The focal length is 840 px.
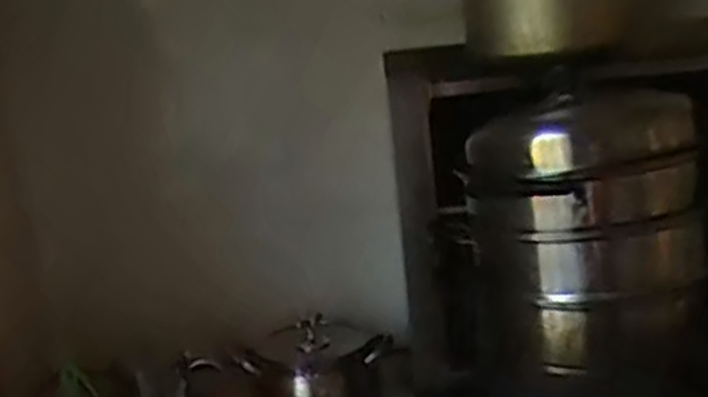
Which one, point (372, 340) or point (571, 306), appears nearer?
point (571, 306)

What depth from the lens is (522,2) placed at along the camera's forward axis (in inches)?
39.86

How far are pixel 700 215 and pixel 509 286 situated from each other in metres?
0.206

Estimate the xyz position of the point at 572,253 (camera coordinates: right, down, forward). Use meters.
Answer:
(0.221, 0.055, 0.864)

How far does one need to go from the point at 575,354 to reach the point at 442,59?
1.701 feet

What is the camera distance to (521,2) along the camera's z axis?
3.332 ft

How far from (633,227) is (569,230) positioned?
0.201 feet

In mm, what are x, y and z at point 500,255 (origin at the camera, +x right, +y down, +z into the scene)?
(157, 61, 913)

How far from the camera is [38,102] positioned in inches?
70.14

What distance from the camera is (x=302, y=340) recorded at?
47.40 inches

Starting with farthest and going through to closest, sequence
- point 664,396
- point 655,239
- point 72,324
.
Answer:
point 72,324, point 664,396, point 655,239

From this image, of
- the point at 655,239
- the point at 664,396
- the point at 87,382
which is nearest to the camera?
the point at 655,239

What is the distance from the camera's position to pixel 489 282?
3.094 feet

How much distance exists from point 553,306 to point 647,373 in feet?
0.490

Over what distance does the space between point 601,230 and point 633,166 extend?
7.1 cm

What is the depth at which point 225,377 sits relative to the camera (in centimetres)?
119.7

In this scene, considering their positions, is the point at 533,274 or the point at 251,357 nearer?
the point at 533,274

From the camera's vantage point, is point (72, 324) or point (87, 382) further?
point (72, 324)

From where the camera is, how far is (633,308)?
882 mm

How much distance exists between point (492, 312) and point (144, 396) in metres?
0.478

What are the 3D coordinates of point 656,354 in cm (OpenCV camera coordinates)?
(32.5, 16.8, 92.5)

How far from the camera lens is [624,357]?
2.996ft

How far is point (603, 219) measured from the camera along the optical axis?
2.757 feet
